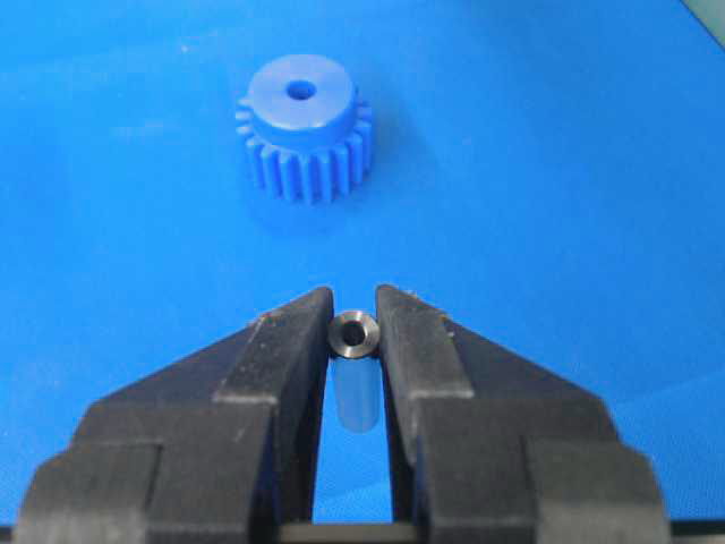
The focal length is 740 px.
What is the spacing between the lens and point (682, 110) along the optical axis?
376 millimetres

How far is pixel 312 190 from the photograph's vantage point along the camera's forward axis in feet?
1.135

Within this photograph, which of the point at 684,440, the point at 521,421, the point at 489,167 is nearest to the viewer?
the point at 521,421

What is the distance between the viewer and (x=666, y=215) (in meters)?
0.340

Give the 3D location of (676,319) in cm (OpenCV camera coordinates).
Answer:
(13.4, 1.5, 30.9)

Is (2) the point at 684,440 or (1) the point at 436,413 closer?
(1) the point at 436,413

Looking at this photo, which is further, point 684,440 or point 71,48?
point 71,48

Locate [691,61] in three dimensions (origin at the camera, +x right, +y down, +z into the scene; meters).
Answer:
(0.179, -0.119, 0.395)

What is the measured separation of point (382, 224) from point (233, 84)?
12.0 centimetres

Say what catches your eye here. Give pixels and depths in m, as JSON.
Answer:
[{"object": "small gear", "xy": [300, 127], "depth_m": 0.312}, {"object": "blue counter", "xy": [544, 170], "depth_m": 0.358}, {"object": "shaft", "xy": [352, 336], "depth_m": 0.155}]

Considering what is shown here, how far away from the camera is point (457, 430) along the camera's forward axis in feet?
0.263

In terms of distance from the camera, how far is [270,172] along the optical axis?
13.18 inches

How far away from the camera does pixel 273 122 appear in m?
0.312

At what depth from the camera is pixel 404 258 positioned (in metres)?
0.333

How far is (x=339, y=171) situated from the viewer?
0.340 meters

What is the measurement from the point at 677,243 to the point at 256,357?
0.278m

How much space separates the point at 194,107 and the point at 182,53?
4.1 cm

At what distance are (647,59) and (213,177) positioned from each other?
240 millimetres
